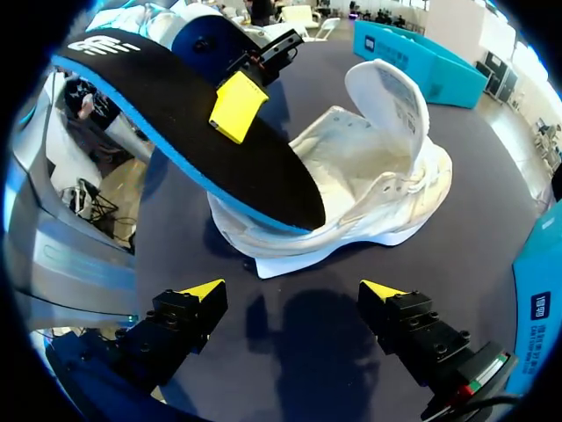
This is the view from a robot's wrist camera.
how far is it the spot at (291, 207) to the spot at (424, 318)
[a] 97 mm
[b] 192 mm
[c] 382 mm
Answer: [a] 97 mm
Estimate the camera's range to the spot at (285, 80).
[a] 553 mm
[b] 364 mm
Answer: [b] 364 mm
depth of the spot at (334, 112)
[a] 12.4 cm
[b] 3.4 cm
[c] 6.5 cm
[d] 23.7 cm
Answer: [a] 12.4 cm
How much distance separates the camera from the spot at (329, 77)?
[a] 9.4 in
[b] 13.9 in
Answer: [b] 13.9 in
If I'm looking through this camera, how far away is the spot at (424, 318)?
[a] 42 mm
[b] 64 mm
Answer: [b] 64 mm
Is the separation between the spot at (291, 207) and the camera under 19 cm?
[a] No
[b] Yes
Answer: [b] Yes
